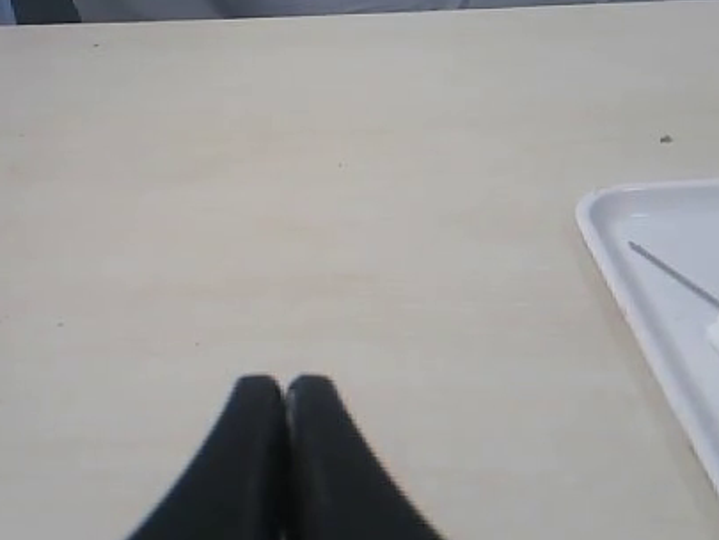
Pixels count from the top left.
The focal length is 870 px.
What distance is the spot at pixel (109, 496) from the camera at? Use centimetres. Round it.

32cm

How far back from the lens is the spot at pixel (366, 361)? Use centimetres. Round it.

37cm

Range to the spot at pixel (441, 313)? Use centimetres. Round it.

39cm

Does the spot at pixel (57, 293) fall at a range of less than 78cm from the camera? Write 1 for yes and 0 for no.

1

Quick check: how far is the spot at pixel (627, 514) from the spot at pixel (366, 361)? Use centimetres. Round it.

11cm

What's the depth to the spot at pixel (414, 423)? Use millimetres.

344mm

